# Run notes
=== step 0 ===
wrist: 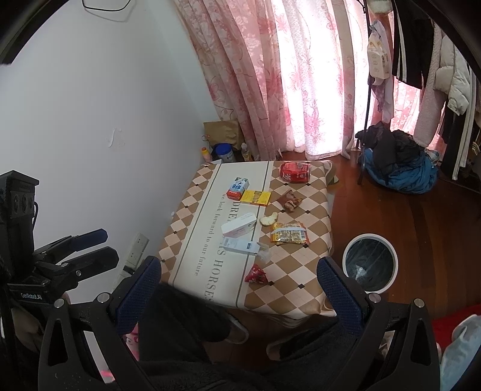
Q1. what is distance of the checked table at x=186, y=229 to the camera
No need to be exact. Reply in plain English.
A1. Maybe 65 centimeters.

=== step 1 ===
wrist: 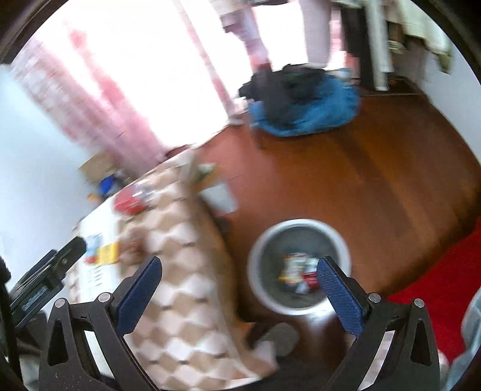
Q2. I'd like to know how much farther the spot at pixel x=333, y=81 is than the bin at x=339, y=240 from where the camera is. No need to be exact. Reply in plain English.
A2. Estimated 25 centimeters.

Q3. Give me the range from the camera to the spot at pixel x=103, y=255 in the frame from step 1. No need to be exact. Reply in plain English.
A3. Approximately 39 centimeters.

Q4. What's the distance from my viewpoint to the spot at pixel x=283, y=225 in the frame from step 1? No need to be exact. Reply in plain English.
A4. I'd say 48 centimeters.

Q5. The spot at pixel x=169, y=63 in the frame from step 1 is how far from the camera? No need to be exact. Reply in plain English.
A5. 63 centimeters, roughly.

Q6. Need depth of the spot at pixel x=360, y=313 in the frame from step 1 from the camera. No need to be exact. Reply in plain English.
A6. It's about 6 centimeters away.

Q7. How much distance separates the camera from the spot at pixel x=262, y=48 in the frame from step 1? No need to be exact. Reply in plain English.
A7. Looks like 64 centimeters.

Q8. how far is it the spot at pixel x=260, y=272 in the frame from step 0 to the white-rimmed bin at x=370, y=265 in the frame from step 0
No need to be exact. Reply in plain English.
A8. Straight line: 61 centimeters.

